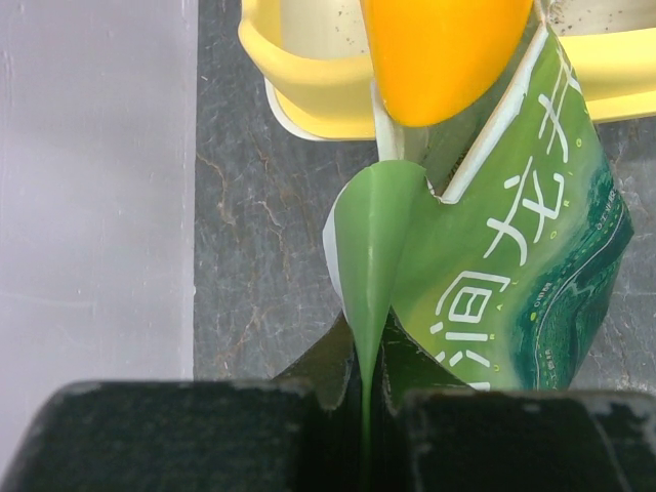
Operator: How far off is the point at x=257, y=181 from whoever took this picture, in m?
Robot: The point at x=257, y=181 sits about 0.500 m away.
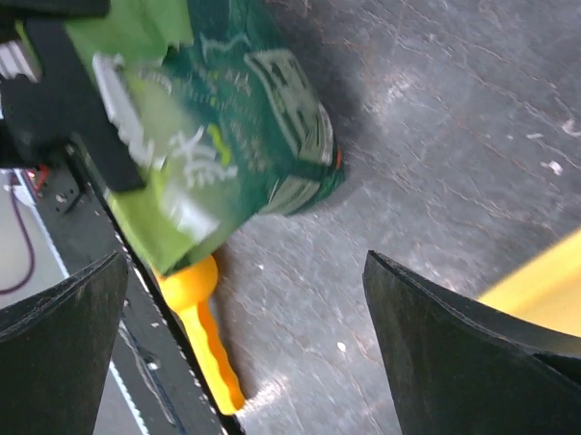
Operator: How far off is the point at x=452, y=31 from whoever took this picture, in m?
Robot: The point at x=452, y=31 sits about 0.291 m away.
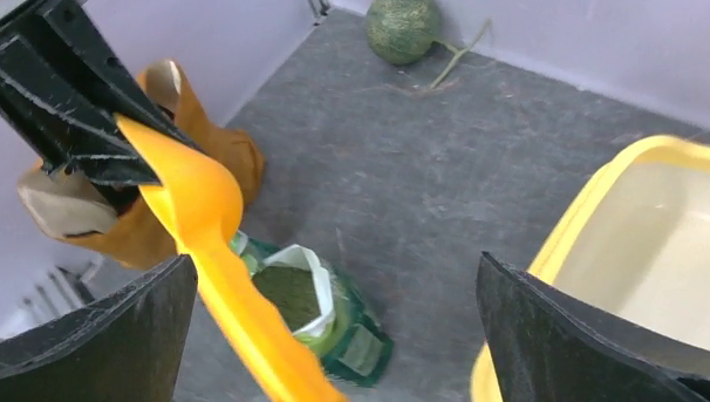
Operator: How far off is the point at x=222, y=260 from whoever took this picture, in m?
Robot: The point at x=222, y=260 sits about 0.245 m away.
